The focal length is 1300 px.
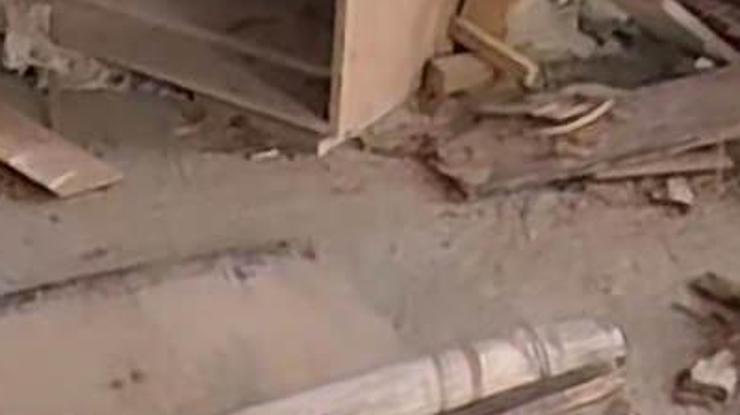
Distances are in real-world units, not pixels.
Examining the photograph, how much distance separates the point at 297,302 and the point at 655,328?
348mm

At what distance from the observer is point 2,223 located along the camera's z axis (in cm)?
139.5

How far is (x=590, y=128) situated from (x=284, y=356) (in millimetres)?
508

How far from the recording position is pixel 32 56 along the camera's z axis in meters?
1.677

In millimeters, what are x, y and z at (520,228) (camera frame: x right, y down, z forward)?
(161, 24, 1457)

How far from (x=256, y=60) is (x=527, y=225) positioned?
0.448 metres

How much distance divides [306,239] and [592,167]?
35.1 cm

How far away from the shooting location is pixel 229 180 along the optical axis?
59.02 inches

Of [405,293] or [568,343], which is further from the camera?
[405,293]

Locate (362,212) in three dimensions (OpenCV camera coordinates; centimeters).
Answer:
(-0.9, 0.5, 146.1)

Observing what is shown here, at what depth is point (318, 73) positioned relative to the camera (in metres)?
1.672

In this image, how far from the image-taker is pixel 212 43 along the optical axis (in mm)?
1721

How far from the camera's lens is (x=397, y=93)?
1631mm

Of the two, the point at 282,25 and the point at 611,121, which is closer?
the point at 611,121

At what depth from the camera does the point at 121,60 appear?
5.556 feet

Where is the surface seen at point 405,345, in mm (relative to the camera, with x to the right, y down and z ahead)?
(33, 134, 1272)

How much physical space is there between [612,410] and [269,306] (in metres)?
0.337

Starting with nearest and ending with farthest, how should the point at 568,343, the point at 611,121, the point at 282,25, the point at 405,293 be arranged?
the point at 568,343 → the point at 405,293 → the point at 611,121 → the point at 282,25

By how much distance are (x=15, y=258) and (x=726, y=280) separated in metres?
0.734

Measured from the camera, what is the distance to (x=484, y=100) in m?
1.675

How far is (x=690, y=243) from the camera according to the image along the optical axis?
146.5 cm

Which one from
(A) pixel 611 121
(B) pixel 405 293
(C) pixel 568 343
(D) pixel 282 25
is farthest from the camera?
(D) pixel 282 25
